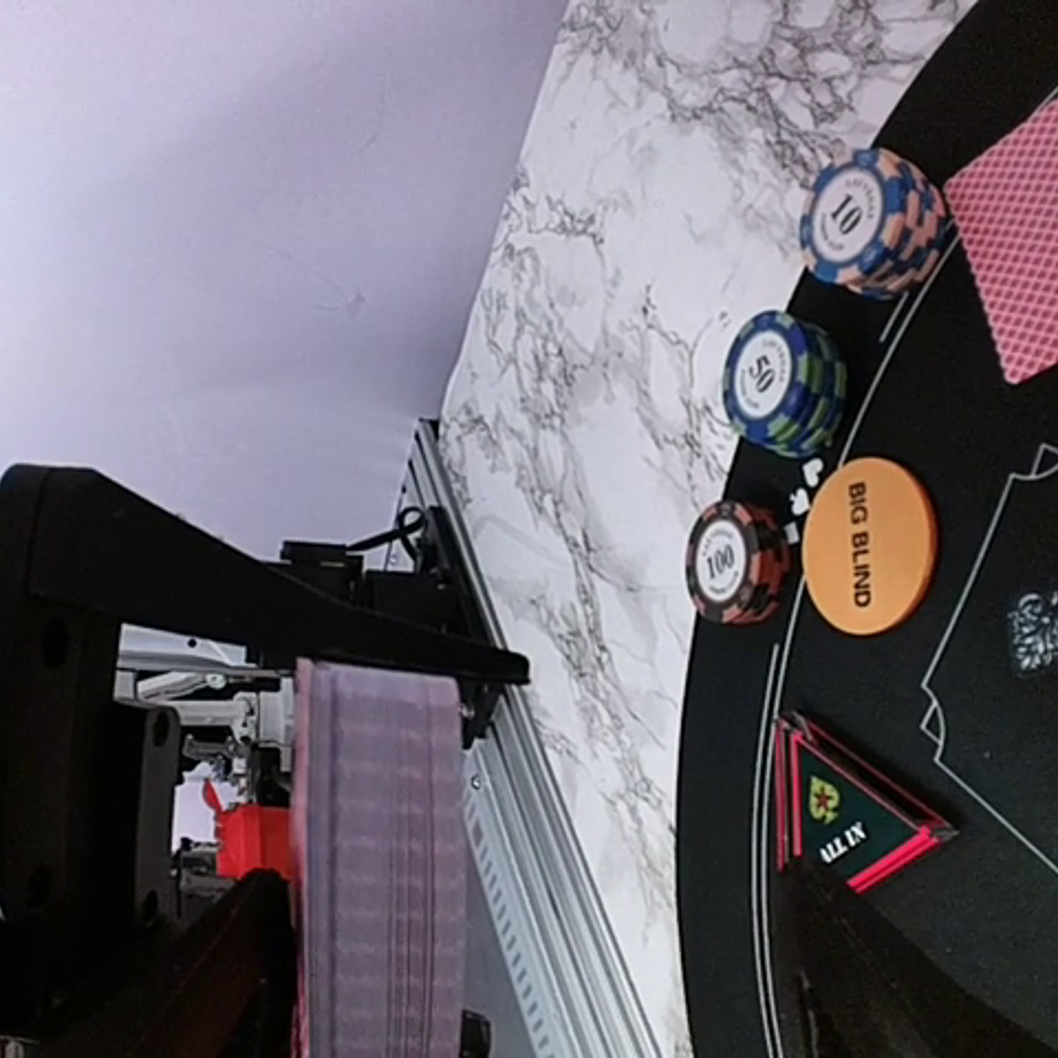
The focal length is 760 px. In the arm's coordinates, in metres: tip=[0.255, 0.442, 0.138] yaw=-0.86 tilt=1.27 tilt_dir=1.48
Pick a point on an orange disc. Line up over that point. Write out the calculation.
Orange disc: pixel (871, 530)
Where the gripper would land: (1023, 807)
Offset right in the image: about -0.036 m
Offset up in the image: about 0.076 m
Image right, in the arm's axes = (cos(yaw), sin(yaw)) = (cos(-0.86), sin(-0.86)) = (0.652, -0.758)
Image up, in the arm's axes = (-sin(yaw), cos(yaw)) = (0.758, 0.652)
Move = offset right * image right + offset up * image up = -0.036 * (0.652, -0.758) + 0.076 * (0.758, 0.652) = (0.034, 0.077) m
Target = tip + move = (0.255, 0.442) + (0.034, 0.077) = (0.289, 0.519) m
Distance to move = sqrt(0.034^2 + 0.077^2) = 0.084 m
Lined up before the move (within 0.02 m)? 0.084 >= 0.02, so no
